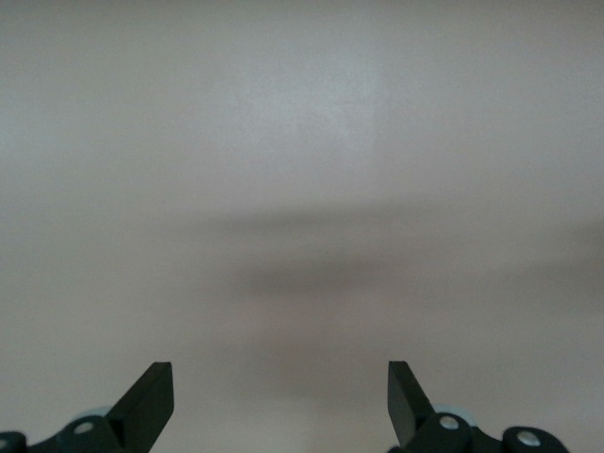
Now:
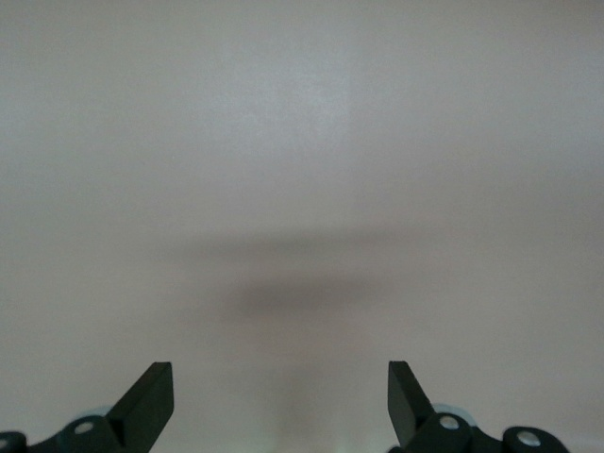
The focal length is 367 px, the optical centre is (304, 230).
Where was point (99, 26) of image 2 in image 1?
[118, 67]
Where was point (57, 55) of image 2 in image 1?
[77, 97]
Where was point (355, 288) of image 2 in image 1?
[382, 323]
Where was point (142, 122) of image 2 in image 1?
[162, 161]
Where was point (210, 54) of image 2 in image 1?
[230, 90]
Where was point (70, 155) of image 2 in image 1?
[93, 195]
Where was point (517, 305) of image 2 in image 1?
[553, 339]
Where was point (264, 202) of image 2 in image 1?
[288, 238]
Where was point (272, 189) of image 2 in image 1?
[295, 225]
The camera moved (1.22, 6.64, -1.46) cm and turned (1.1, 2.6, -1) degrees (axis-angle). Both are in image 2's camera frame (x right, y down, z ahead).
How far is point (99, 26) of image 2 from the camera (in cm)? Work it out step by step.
Match in image 1: (118, 67)
Lens distortion: small
With the camera's turn undone = (118, 67) rotated by (-1.1, -2.6, 1) degrees = (101, 68)
Shift in y = 68 - 26 = 42 px
Pixels from centre = 68 - 230 = -162 px
Depth = (focal length * move down - pixels from centre * move ahead) / shift = (367 * 6.64 - (-162) * (-1.46)) / 42 = (2436.88 - 236.52) / 42 = 2200.36 / 42 = 52.4 cm
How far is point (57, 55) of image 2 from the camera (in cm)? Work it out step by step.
Match in image 1: (77, 97)
Lens distortion: small
With the camera's turn undone = (77, 97) rotated by (-1.1, -2.6, 1) degrees = (57, 97)
Shift in y = 97 - 55 = 42 px
Pixels from centre = 97 - 230 = -133 px
Depth = (focal length * move down - pixels from centre * move ahead) / shift = (367 * 6.64 - (-133) * (-1.46)) / 42 = (2436.88 - 194.18) / 42 = 2242.7 / 42 = 53.4 cm
